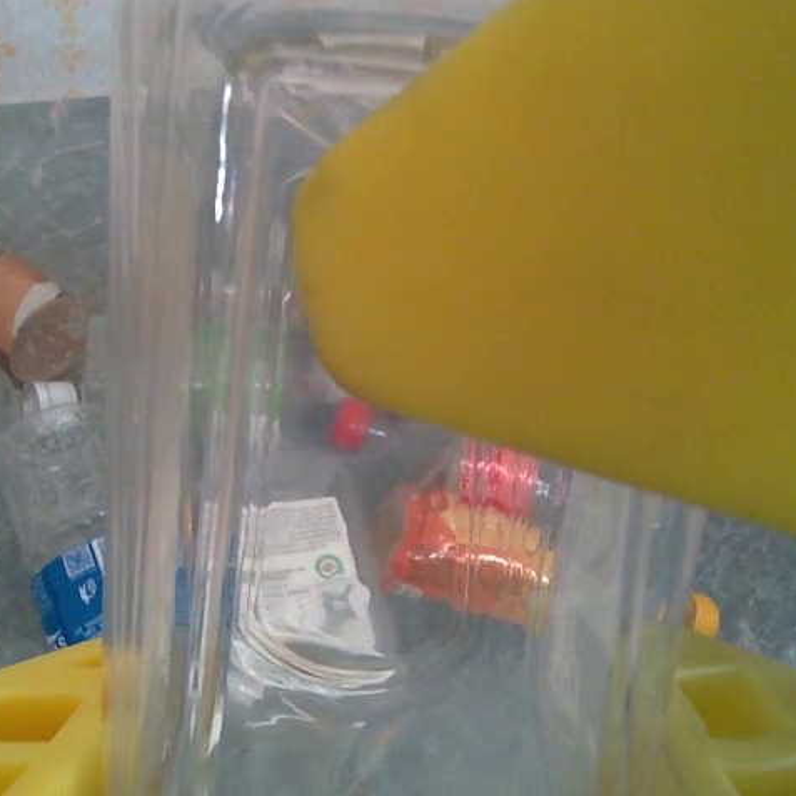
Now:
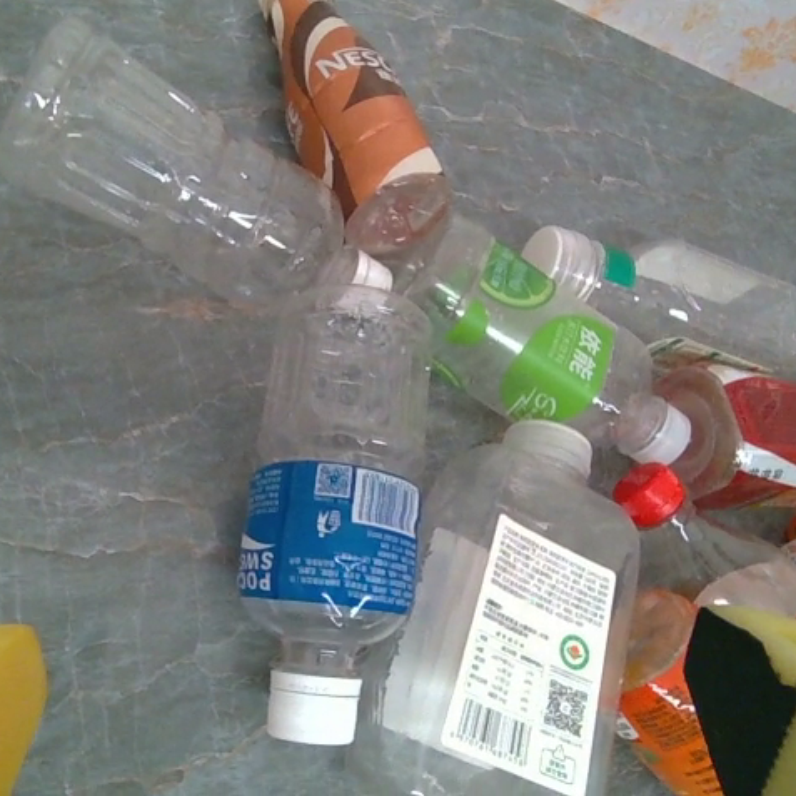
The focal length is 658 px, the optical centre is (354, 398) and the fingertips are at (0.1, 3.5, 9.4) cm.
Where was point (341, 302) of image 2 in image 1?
[33, 431]
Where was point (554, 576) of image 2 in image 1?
[289, 525]
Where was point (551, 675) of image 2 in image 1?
[318, 590]
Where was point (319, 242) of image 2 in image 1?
out of view
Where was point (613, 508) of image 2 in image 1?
[314, 454]
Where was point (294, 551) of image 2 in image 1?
[74, 625]
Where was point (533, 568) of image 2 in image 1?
[270, 529]
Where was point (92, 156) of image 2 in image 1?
out of view
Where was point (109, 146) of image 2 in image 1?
out of view
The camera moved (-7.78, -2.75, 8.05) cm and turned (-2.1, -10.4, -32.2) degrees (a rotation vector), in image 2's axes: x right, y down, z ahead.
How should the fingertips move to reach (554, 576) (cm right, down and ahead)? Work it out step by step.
Same point in image 1: (289, 525)
Lens distortion: small
With the camera's turn undone = (289, 525) rotated by (2.1, 10.4, 32.2) degrees = (352, 479)
Shift in x = 352 − 554 = -202 px
Pixels from centre = 352 − 354 = -2 px
Depth = (focal length × move right − pixels from centre × move ahead) / shift = (658 × (-7.78) − (-2) × 8.05) / (-202) = (-5119.24 − (-16.1)) / (-202) = -5103.14 / (-202) = 25.3 cm
Right of the camera = (x − centre x) × depth / focal length = (554 − 354) × 25.3 / 658 = 7.7 cm
Down from the camera = (y − centre y) × depth / focal length = (576 − 398) × 25.3 / 658 = 6.8 cm
From the fingertips = (right, down, depth) − fingertips = (7.7, 6.8, 25.3) − (0.1, 3.5, 9.4) = (7.6, 3.3, 15.9) cm
Would closing now pinch that exact spot? no
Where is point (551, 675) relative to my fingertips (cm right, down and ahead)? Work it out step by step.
Same point in image 1: (318, 590)
Lens distortion: small
With the camera's turn undone = (318, 590) rotated by (2.1, 10.4, 32.2) degrees = (342, 549)
Shift in x = 342 − 551 = -209 px
Pixels from centre = 342 − 354 = -12 px
Depth = (focal length × move right − pixels from centre × move ahead) / shift = (658 × (-7.78) − (-12) × 8.05) / (-209) = (-5119.24 − (-96.6)) / (-209) = -5022.64 / (-209) = 24.0 cm
Right of the camera = (x − centre x) × depth / focal length = (551 − 354) × 24.0 / 658 = 7.2 cm
Down from the camera = (y − centre y) × depth / focal length = (675 − 398) × 24.0 / 658 = 10.1 cm
From the fingertips = (right, down, depth) − fingertips = (7.2, 10.1, 24.0) − (0.1, 3.5, 9.4) = (7.1, 6.6, 14.6) cm
Would closing now pinch that exact spot? no
